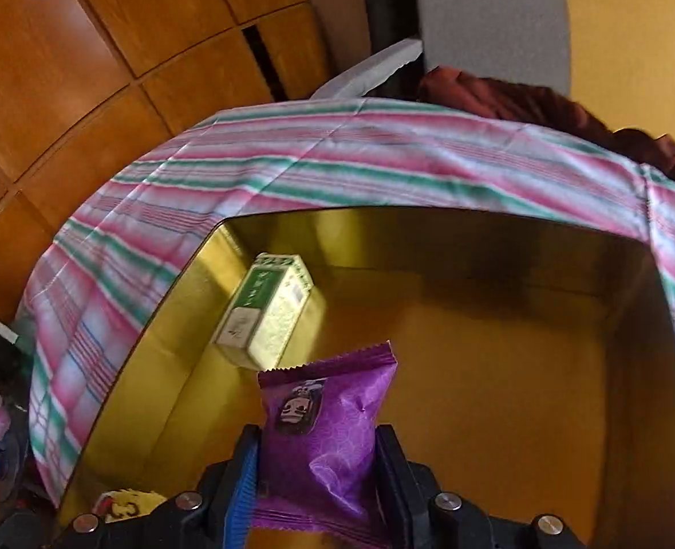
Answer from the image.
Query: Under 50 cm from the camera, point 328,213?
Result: Yes
